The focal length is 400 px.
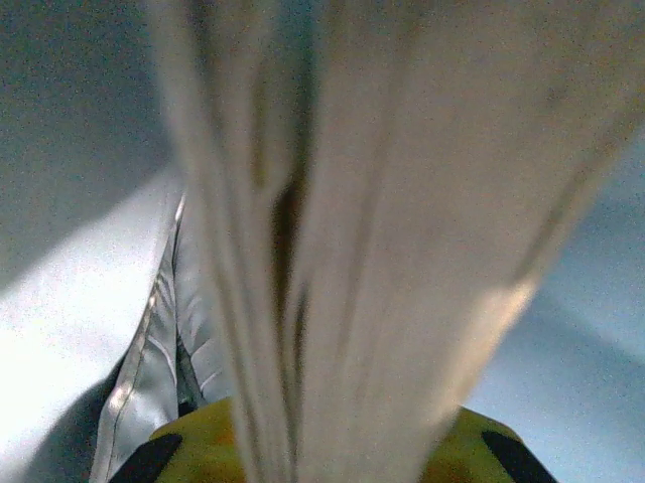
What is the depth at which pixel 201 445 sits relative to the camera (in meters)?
0.060

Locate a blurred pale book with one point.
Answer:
(383, 201)

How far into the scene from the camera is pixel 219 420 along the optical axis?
2.69 inches

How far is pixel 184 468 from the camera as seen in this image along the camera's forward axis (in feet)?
0.180

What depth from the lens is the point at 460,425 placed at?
0.065 metres

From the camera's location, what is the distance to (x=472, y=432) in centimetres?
6.2
